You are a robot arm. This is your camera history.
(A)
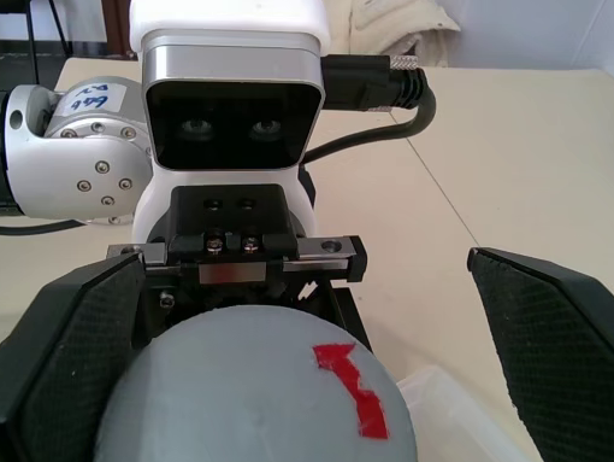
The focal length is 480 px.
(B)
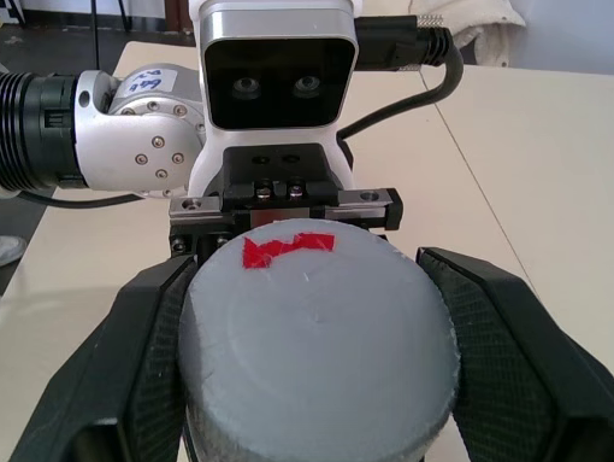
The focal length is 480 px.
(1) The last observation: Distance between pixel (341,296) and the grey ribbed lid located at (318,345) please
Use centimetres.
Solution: About 1.1 cm
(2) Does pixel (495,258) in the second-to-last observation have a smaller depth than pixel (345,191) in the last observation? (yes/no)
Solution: Yes
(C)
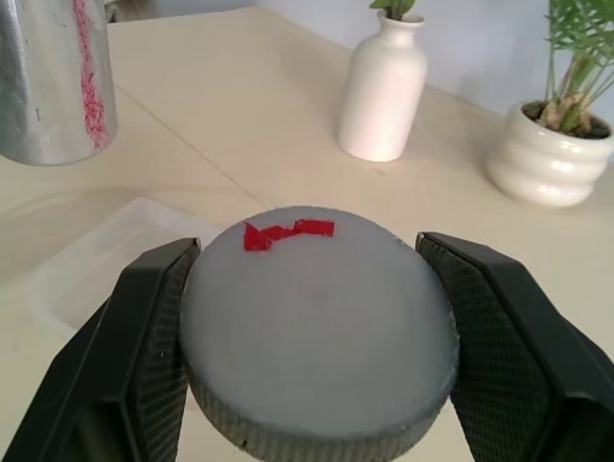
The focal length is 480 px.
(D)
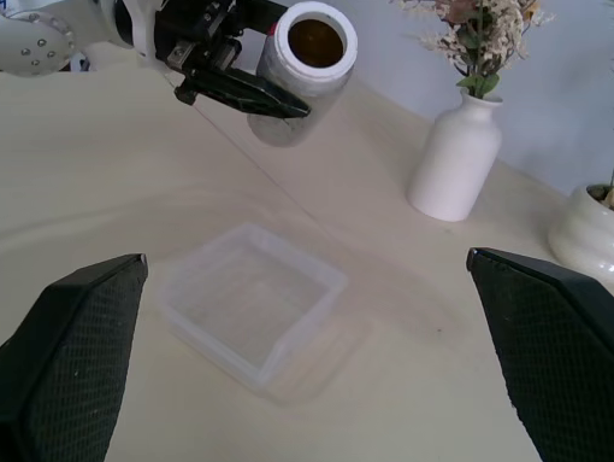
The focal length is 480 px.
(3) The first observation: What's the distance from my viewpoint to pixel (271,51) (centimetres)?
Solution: About 10.6 cm
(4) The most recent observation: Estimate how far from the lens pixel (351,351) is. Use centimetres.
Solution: About 37.1 cm
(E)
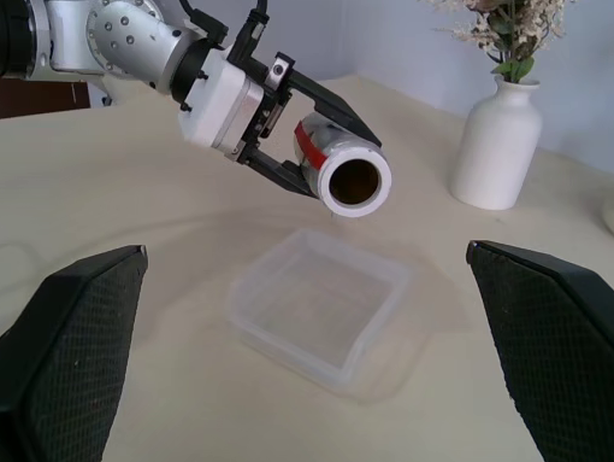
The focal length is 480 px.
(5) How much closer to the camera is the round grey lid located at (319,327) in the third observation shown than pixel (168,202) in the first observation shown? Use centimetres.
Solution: 7.3 cm
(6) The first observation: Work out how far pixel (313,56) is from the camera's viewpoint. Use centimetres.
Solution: About 10.9 cm
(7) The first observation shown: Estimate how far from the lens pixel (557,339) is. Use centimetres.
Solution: About 7.6 cm
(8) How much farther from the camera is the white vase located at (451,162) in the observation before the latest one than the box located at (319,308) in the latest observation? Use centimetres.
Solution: 15.9 cm
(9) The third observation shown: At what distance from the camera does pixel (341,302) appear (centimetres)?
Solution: About 8.1 cm
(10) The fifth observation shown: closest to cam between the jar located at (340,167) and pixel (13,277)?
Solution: The jar located at (340,167)
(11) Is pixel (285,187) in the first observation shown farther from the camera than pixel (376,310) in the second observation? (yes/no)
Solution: Yes
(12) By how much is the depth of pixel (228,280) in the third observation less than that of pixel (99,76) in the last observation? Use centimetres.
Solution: 24.0 cm
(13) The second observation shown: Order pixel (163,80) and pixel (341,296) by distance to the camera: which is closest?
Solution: Pixel (341,296)
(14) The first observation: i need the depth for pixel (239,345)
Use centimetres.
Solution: About 7.6 cm
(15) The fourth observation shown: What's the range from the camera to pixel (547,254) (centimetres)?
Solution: About 55.7 cm
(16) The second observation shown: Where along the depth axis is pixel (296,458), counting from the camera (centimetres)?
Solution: About 6.8 cm
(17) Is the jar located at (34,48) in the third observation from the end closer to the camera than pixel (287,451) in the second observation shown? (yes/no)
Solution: No
